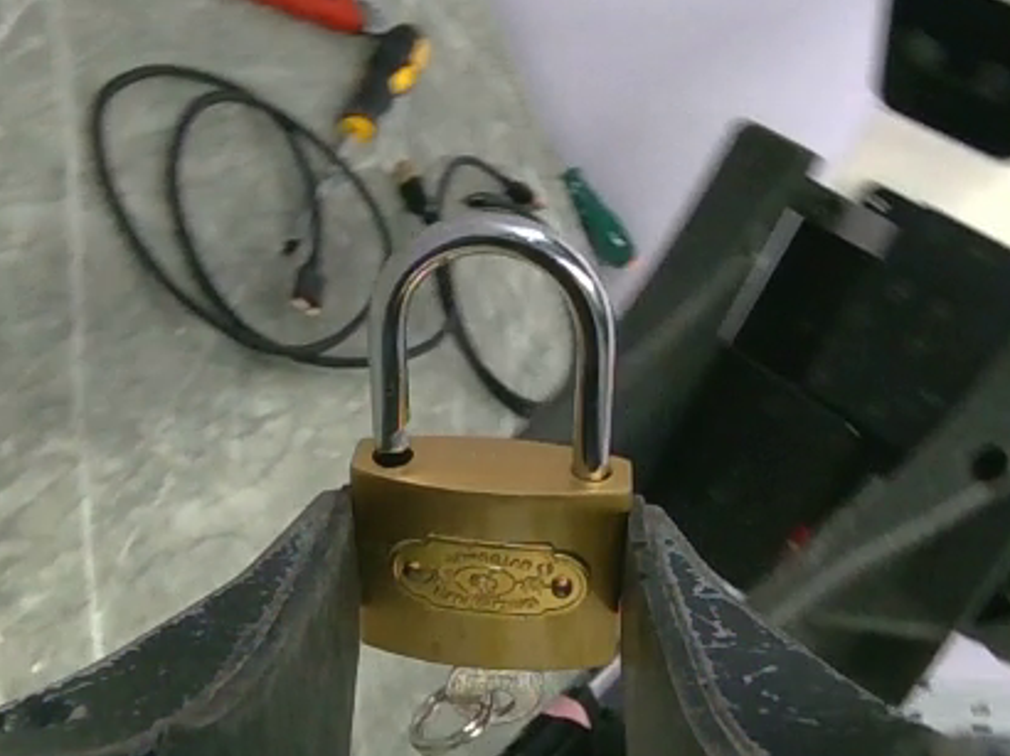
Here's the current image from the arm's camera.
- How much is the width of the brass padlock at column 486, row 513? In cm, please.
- I'd put it at 3.1cm.
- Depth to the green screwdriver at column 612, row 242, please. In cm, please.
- The depth is 81.5cm.
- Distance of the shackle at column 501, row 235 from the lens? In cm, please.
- I'd estimate 12.2cm.
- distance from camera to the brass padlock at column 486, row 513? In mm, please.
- That's 134mm.
